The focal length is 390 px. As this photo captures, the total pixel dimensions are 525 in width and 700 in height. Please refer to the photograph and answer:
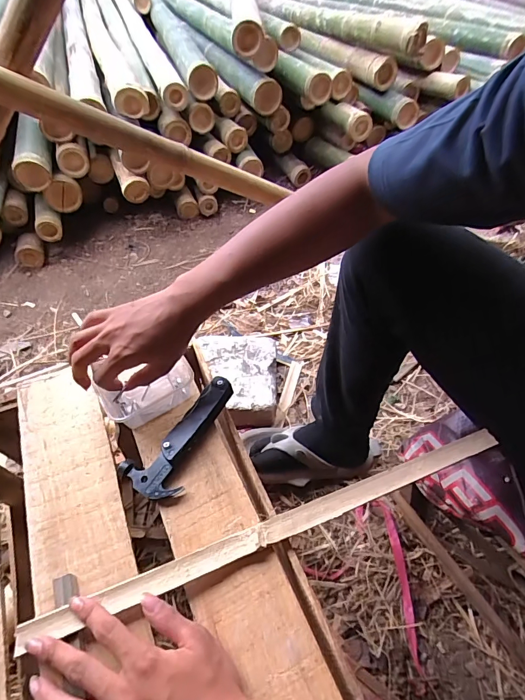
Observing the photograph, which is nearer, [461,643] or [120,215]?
[461,643]

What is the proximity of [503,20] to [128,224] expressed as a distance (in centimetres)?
169.8

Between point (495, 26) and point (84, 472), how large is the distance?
7.015ft

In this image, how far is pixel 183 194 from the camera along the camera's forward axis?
1.328 metres

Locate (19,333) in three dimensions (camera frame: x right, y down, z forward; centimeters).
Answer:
(-65.8, -4.5, 105.4)

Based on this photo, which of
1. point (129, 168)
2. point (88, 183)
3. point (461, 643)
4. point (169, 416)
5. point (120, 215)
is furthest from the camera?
point (120, 215)

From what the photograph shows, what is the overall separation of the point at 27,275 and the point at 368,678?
4.348 ft

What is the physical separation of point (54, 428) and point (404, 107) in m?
1.509

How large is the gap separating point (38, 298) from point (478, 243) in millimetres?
1153

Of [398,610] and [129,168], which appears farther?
[129,168]

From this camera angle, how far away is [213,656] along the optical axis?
0.310m

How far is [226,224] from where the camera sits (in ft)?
4.498

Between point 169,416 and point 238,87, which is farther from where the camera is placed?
point 238,87

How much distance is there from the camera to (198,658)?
0.999 ft

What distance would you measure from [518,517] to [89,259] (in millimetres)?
1290

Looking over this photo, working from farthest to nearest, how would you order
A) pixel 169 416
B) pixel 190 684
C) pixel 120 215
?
pixel 120 215 → pixel 169 416 → pixel 190 684

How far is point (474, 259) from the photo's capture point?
429mm

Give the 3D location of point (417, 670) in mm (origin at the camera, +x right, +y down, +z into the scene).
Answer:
(232, 478, 568)

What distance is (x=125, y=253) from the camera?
127.7 cm

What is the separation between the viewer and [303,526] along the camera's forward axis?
1.276 ft

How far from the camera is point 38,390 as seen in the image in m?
0.495

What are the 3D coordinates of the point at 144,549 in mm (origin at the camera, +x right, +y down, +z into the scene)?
(-213, 361, 694)

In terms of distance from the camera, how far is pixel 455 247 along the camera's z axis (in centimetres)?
42.4
